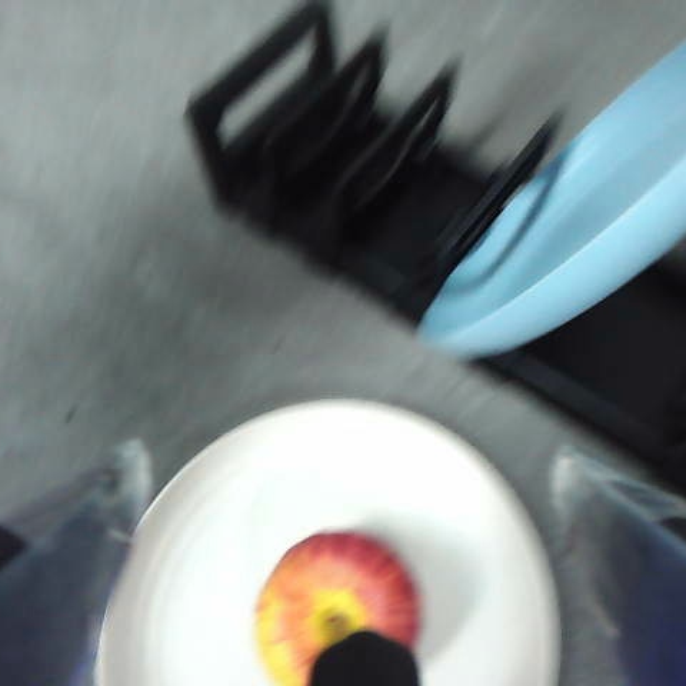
Input: Locate an apple and estimate the distance from the camera (centimetres). If something is missing from the image, reply 'absent'.
Output: column 336, row 608, 24.7 cm
